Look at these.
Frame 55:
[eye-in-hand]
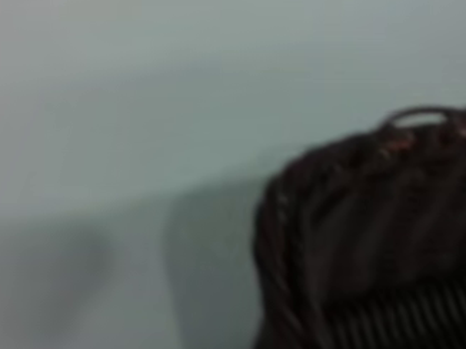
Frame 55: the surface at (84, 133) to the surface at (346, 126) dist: 5.3in
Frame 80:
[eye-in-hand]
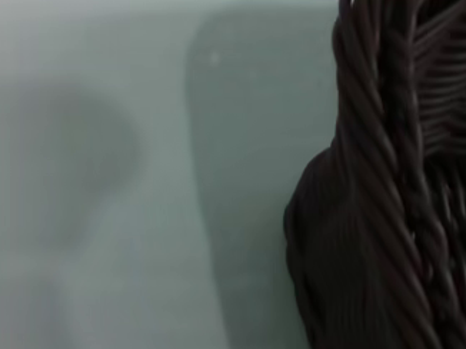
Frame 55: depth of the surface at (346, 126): 17.7in
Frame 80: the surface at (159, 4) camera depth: 13.1in
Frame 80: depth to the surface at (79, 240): 11.5in
